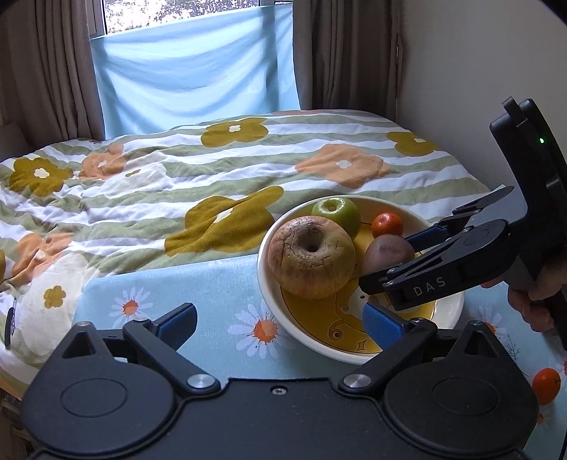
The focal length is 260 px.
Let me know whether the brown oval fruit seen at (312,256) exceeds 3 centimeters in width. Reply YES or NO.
YES
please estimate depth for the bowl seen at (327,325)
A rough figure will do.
22 centimeters
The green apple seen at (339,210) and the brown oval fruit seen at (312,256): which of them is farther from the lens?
the green apple
